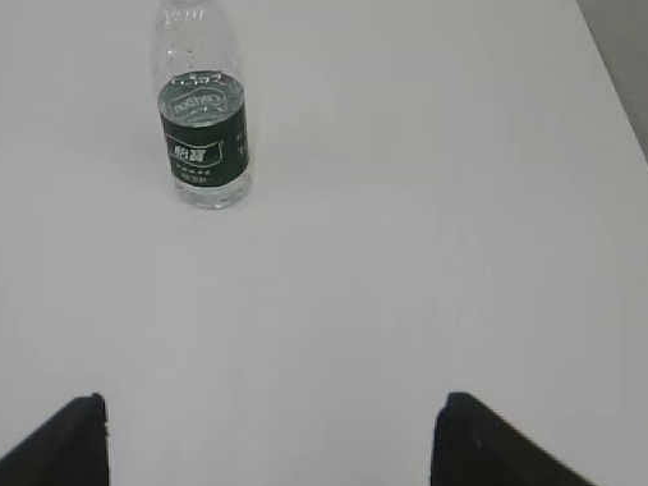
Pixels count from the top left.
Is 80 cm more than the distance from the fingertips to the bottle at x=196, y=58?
Yes

